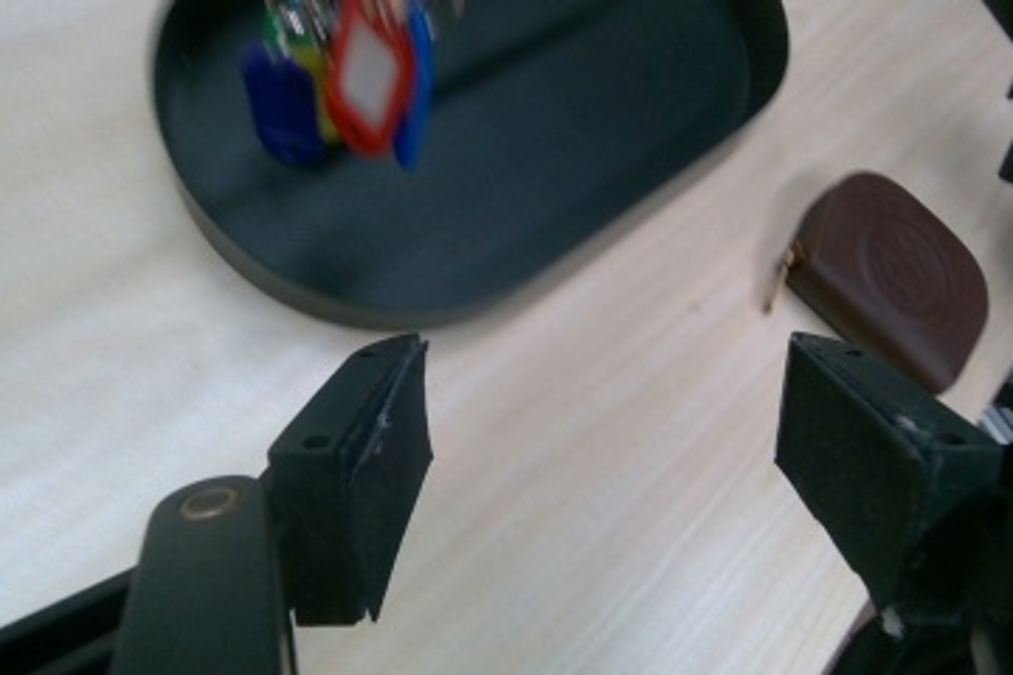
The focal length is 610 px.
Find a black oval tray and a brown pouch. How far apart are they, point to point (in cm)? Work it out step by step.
Black oval tray: at (592, 91), depth ≈ 28.2 cm
Brown pouch: at (879, 268), depth ≈ 29.1 cm
Offset across the image ≈ 16.0 cm
Depth offset = 29.1 - 28.2 = 0.9 cm
Distance = sqrt(offset across the image^2 + depth offset^2) = sqrt(16.0^2 + 0.9^2) = 16.0 cm
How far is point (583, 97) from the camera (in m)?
0.279
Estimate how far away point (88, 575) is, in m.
0.170
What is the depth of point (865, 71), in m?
0.374
